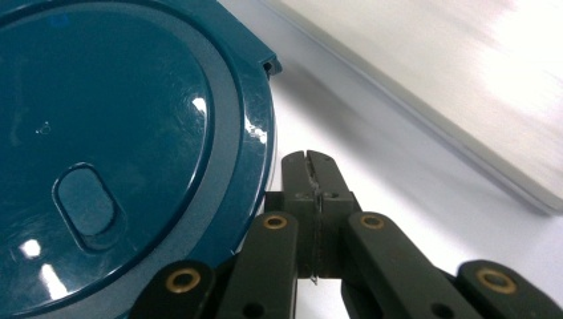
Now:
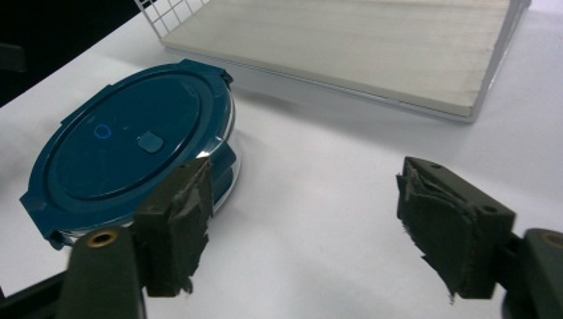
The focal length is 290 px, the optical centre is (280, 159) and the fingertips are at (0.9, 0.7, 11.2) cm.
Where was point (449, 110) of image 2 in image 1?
[534, 193]
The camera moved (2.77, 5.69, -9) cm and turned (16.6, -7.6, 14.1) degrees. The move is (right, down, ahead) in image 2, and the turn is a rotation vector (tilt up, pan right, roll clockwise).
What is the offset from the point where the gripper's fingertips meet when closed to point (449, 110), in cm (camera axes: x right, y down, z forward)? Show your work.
In image 1: (534, 193)
Lens distortion: small
Corrected for the turn = (534, 193) rotated by (-16.6, 7.6, -14.1) degrees = (639, 211)
Shift in x = 639 - 449 = 190 px
Pixels from centre = 639 - 280 = 359 px
Depth = (focal length * move right - pixels from centre * move ahead) / shift = (290 * 2.77 - 359 * (-9)) / 190 = (803.3 - (-3231)) / 190 = 4034.3 / 190 = 21.2 cm
Right of the camera = (x - centre x) * depth / focal length = (449 - 280) * 21.2 / 290 = 12.4 cm
Down from the camera = (y - centre y) * depth / focal length = (110 - 159) * 21.2 / 290 = -3.6 cm
From the fingertips = (right, down, depth) - fingertips = (12.4, -3.6, 21.2) - (0.9, 0.7, 11.2) = (11.5, -4.3, 10.0) cm
Would the fingertips close on that exact spot? no
